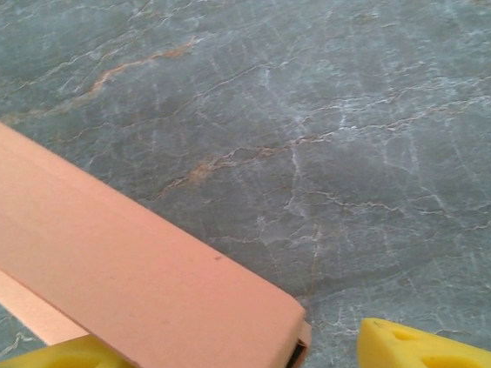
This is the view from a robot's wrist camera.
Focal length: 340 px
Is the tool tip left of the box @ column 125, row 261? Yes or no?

No.

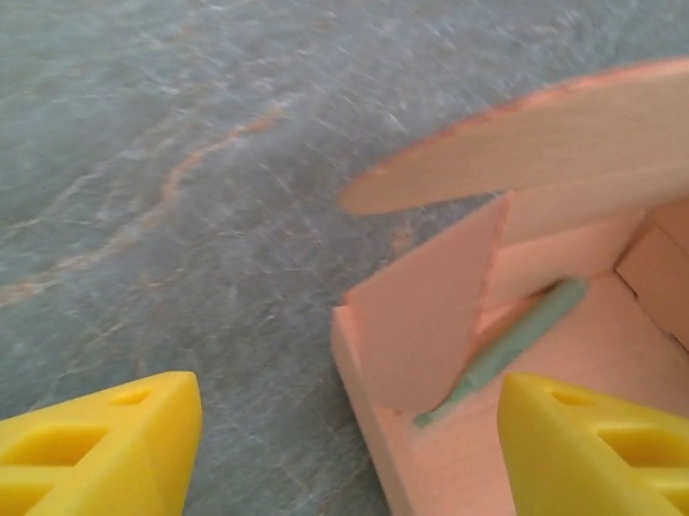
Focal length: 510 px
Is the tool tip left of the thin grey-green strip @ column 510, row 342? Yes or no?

Yes.

